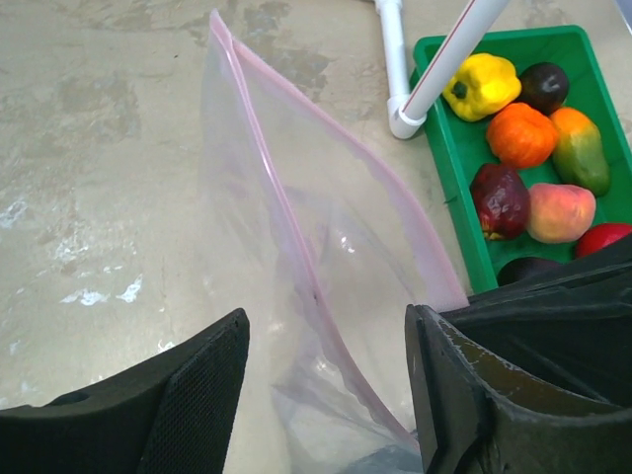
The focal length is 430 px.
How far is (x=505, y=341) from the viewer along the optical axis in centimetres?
14.6

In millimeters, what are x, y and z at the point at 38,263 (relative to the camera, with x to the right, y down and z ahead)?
(-265, 25, 430)

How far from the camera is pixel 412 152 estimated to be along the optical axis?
512mm

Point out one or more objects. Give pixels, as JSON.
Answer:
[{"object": "green tray", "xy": [454, 148]}]

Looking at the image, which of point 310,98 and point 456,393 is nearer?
point 456,393

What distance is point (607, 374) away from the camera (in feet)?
0.427

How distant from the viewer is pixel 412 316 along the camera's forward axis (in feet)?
0.425

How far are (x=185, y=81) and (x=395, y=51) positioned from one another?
248 mm

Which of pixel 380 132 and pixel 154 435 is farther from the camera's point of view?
pixel 380 132

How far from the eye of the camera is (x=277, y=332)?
44.6 centimetres

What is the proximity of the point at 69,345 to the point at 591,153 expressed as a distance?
0.605m

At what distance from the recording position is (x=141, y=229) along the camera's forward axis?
45.0 cm

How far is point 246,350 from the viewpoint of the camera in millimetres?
121

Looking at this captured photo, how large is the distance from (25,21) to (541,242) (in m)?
0.635

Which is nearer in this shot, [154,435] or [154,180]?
[154,435]

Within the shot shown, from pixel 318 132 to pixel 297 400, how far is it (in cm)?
29.5

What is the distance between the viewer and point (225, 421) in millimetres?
103

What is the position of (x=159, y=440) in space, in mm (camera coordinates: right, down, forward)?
(-24, 32, 69)
